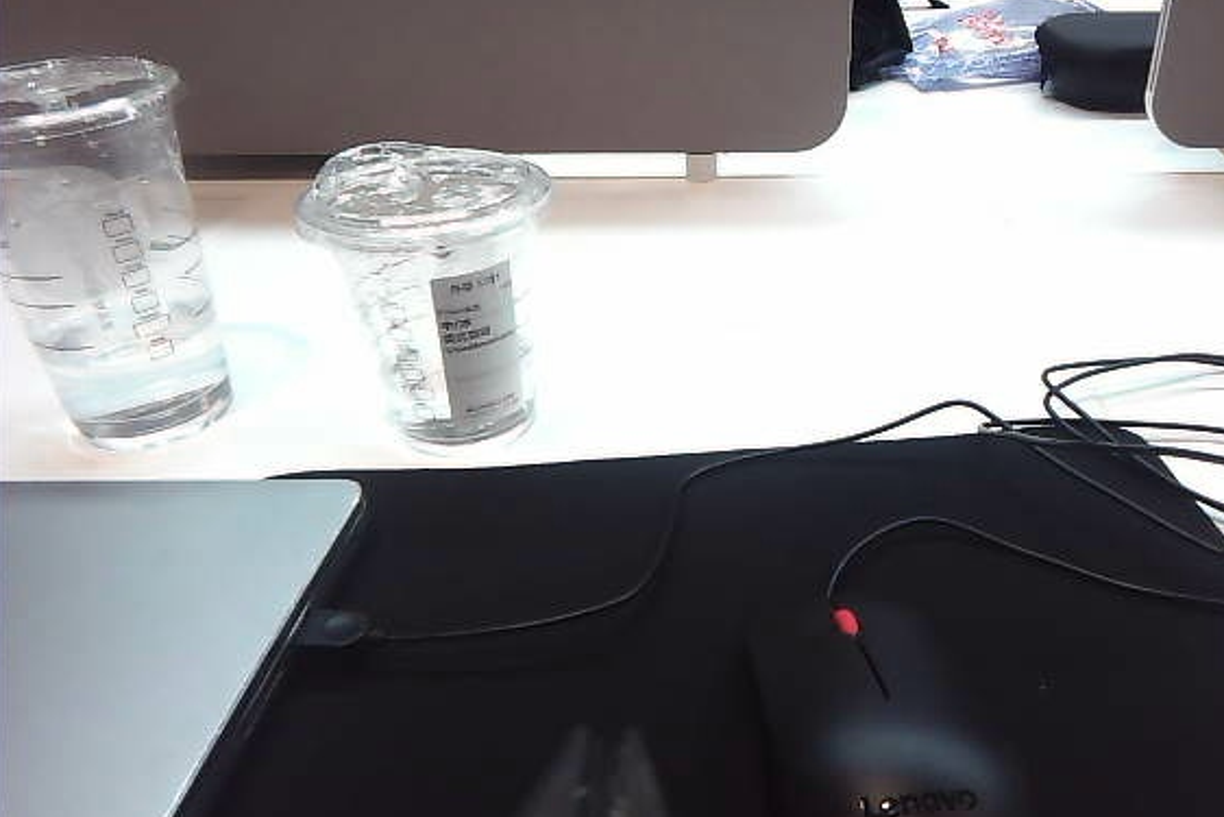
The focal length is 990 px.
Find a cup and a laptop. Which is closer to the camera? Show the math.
Cup: pixel (103, 273), depth ≈ 38.3 cm
Laptop: pixel (151, 598), depth ≈ 30.5 cm
Compare the depths: 30.5 < 38.3
Closer: laptop
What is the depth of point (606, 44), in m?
0.666
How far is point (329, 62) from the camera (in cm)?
68.1
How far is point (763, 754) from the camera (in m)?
0.267
